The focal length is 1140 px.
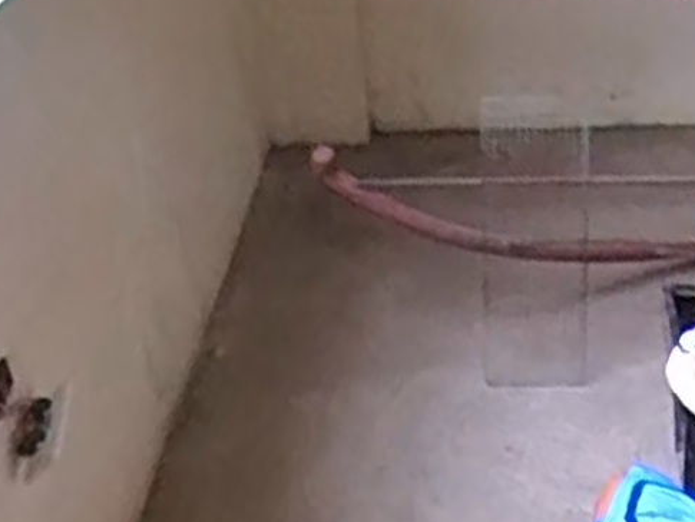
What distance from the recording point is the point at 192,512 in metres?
2.105

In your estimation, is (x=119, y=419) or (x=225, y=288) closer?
(x=119, y=419)

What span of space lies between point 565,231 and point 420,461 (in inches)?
24.64

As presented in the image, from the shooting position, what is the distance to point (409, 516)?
2.094m

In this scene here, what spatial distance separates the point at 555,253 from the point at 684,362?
113.1cm

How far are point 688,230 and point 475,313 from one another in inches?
21.12

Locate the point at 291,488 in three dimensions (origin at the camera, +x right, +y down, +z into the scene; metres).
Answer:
(-0.100, 0.421, 2.164)

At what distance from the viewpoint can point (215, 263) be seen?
2.838 m

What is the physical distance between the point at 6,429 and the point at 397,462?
0.902m

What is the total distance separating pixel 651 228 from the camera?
2.453 m

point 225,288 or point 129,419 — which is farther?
point 225,288

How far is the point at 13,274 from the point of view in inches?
69.53

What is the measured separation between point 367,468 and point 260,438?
238 millimetres

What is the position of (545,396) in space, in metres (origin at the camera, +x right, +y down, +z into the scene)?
(0.423, 0.290, 2.418)

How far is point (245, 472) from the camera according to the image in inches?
87.29

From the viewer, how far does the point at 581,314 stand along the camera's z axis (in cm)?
266.3

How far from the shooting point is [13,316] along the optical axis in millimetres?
1763

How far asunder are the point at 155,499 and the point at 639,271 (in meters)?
1.200

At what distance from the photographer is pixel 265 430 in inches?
92.70

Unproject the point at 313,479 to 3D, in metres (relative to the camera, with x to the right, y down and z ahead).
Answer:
(-0.061, 0.411, 2.188)
